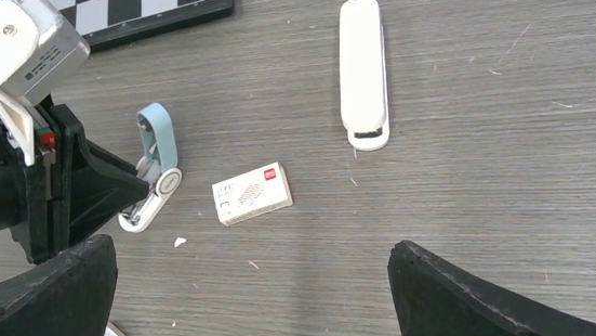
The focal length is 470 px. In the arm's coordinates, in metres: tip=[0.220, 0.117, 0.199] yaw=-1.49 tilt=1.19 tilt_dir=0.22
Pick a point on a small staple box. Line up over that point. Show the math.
Small staple box: at (251, 194)
Where the gripper would land: (343, 297)
Offset right in the image: about -0.060 m
Offset up in the image: about 0.073 m
Image right, in the arm's axes = (cos(yaw), sin(yaw)) = (cos(-1.49), sin(-1.49)) = (0.081, -0.997)
Image up, in the arm's axes = (-sin(yaw), cos(yaw)) = (0.997, 0.081)
Move = offset right * image right + offset up * image up = -0.060 * (0.081, -0.997) + 0.073 * (0.997, 0.081) = (0.068, 0.066) m
Target = tip + move = (0.220, 0.117) + (0.068, 0.066) = (0.288, 0.183) m
Length of the move = sqrt(0.068^2 + 0.066^2) = 0.095 m
Lined up before the move (within 0.02 m)? 0.095 >= 0.02, so no
